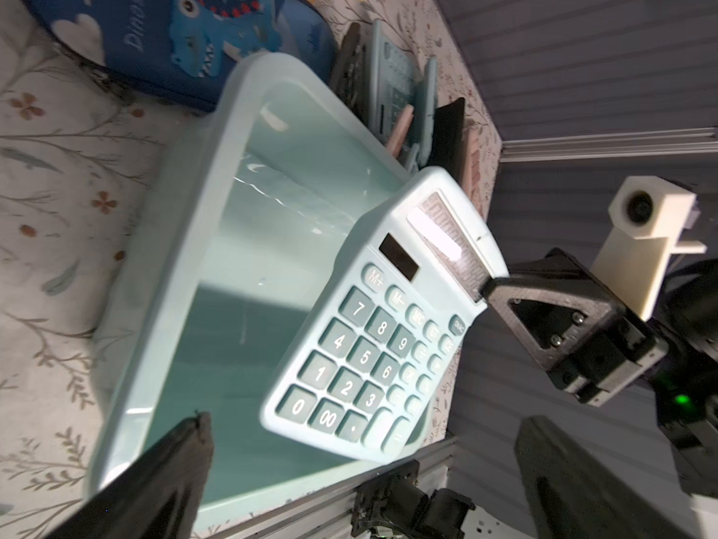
Horizontally in the image, is the calculator on the left or the right of the dinosaur pencil case seen at (176, 22)?
=> right
in the photo, does the dinosaur pencil case seen at (176, 22) have to go down or up to get to the calculator?
=> down
